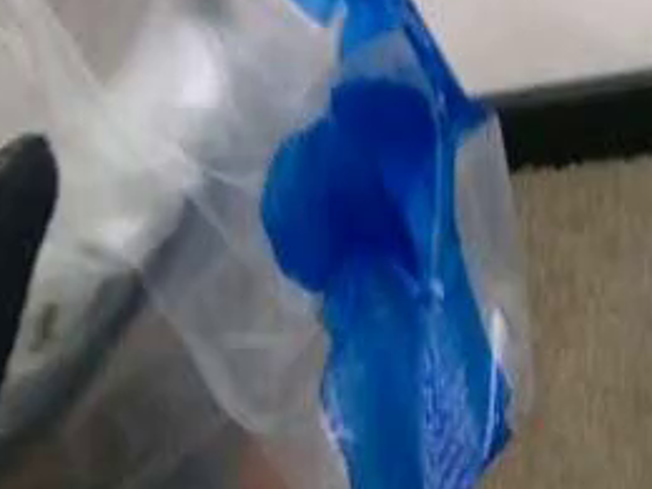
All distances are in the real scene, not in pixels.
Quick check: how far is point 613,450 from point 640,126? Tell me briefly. Roughly 17.9 cm.
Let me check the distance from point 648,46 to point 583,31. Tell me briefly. The distance is about 4.4 cm.
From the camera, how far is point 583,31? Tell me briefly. Approximately 50.5 cm.
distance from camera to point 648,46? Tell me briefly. It's 51.2 cm away.
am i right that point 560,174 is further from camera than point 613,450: Yes.
